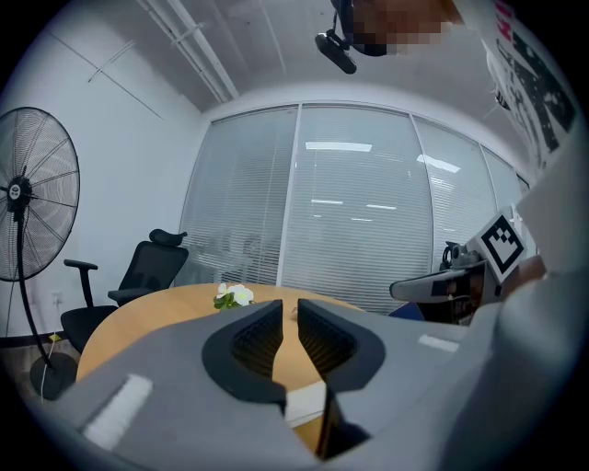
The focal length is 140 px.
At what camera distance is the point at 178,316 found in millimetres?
337

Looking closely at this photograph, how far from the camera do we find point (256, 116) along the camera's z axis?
3.843 feet

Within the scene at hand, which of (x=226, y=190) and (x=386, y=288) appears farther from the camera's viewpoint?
(x=226, y=190)

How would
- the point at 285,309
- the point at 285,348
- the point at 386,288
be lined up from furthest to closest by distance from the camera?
the point at 386,288
the point at 285,309
the point at 285,348

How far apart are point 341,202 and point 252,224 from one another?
0.673 meters

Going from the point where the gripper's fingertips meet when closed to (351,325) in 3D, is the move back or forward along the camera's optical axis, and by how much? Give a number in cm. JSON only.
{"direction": "back", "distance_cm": 4.9}

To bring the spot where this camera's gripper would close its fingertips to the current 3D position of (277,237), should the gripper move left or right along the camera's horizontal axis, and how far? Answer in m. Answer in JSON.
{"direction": "left", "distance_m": 0.101}

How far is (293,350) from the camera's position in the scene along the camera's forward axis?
0.998 feet

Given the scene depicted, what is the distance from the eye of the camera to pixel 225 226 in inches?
42.47

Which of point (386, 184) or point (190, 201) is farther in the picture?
point (190, 201)

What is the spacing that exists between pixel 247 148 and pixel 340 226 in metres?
1.065

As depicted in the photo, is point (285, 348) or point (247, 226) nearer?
point (285, 348)

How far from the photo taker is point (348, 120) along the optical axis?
3.218ft

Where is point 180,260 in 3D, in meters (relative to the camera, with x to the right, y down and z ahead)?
(-0.779, 0.199, 0.826)

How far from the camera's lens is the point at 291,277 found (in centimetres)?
93.2

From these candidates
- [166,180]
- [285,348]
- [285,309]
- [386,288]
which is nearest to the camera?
[285,348]

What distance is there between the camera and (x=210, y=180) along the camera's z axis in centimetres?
116.7

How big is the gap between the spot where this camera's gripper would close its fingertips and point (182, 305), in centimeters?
56.3

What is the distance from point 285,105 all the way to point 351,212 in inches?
49.65

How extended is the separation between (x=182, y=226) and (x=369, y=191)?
1679 millimetres

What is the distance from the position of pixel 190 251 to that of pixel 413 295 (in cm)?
148.1

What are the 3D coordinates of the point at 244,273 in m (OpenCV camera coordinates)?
(-0.351, 0.312, 1.005)

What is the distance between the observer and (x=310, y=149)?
101.2cm

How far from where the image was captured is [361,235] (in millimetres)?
876

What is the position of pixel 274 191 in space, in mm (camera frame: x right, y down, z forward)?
(-120, -316, 1030)

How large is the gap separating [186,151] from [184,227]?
2.913 ft

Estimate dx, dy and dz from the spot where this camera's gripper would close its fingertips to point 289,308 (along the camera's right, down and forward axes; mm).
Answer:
(-12, 292, 473)
